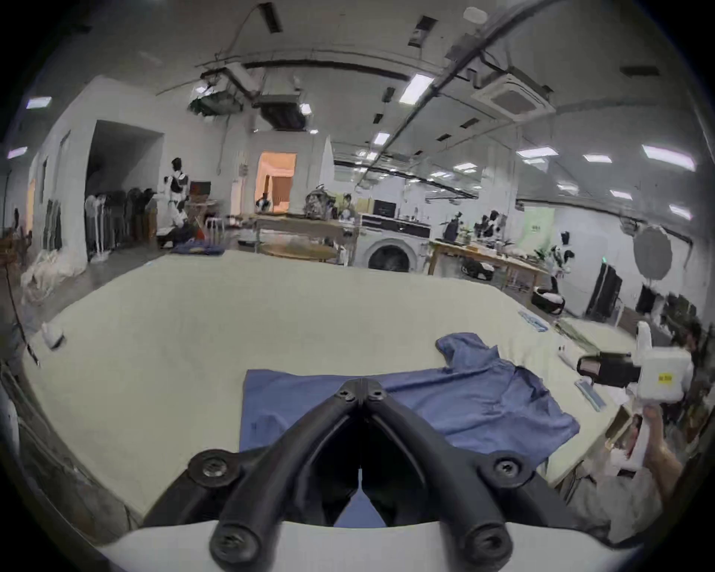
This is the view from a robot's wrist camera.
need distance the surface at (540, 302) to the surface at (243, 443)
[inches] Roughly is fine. 179 inches.
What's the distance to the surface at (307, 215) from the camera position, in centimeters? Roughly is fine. 178 centimeters.
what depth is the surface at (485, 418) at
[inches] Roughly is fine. 13 inches.
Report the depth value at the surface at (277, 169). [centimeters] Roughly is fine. 560 centimeters.
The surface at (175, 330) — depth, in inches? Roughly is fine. 15 inches.
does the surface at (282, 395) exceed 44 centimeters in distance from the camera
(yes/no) No.
